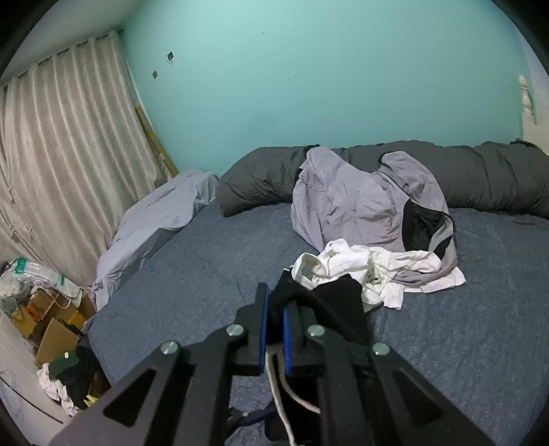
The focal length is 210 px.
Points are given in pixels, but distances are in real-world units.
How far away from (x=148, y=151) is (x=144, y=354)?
1.681 m

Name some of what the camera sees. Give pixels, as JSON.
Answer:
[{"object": "white cord", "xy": [274, 388]}, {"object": "dark duvet", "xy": [480, 172]}]

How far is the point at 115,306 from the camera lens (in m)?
0.747

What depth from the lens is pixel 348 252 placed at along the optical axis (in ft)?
1.653

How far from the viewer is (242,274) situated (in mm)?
711

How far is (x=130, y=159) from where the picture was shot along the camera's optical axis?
1438 mm

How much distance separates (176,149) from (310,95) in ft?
4.071

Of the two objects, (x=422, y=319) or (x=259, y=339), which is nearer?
(x=259, y=339)

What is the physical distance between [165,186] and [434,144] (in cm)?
179.5

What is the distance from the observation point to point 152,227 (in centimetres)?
105.0

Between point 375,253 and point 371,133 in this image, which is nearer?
point 375,253

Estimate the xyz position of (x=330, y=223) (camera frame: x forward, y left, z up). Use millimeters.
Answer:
(661, -183, 39)

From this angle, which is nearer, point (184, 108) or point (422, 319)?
point (422, 319)

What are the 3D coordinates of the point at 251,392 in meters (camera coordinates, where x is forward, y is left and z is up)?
(0.386, 0.051, -0.359)

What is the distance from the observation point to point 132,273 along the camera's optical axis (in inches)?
35.98

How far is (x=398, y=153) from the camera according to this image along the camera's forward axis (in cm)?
67.4

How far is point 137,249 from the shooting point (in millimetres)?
935

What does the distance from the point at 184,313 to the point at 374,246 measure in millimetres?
637
